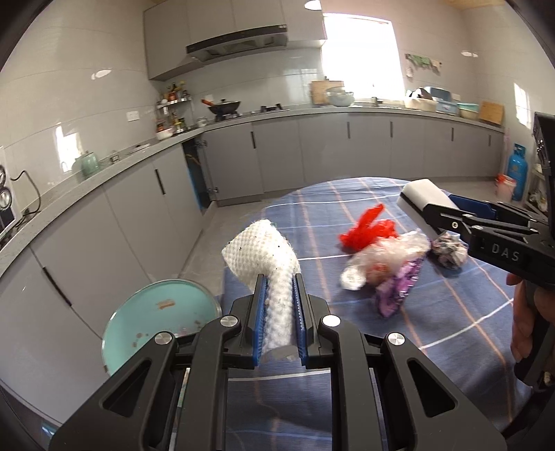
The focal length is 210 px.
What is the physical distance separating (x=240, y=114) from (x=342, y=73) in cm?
122.4

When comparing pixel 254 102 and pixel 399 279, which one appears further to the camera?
pixel 254 102

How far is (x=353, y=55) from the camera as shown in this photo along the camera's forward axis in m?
1.680

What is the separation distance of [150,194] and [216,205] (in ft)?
3.571

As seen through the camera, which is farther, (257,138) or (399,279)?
(257,138)

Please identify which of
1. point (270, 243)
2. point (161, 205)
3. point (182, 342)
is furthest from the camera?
point (161, 205)

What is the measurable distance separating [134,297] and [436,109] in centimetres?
263.5

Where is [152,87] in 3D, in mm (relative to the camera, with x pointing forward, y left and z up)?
(1597, 1318, 1478)

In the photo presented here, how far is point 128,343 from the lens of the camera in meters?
0.285

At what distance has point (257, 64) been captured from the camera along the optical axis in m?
1.773

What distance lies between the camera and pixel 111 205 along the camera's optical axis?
65.0cm

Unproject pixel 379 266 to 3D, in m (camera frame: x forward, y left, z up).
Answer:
(0.241, -0.126, -0.047)

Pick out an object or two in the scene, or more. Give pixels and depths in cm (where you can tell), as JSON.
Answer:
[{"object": "red plastic scrap", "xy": [367, 226], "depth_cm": 30.5}, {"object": "blue plaid tablecloth", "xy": [442, 315], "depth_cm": 19.4}, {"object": "clear plastic bag", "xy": [385, 257]}, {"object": "white foam net sleeve", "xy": [263, 257]}, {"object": "teal round bin lid", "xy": [163, 316], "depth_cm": 35.9}, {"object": "crumpled paper ball", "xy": [449, 250], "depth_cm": 23.9}]

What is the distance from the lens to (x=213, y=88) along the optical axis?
1895mm

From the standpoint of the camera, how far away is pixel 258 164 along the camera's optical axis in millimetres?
1821

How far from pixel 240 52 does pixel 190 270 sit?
215.6 cm

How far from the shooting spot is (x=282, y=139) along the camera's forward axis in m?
1.705

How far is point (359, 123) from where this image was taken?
5.279 ft
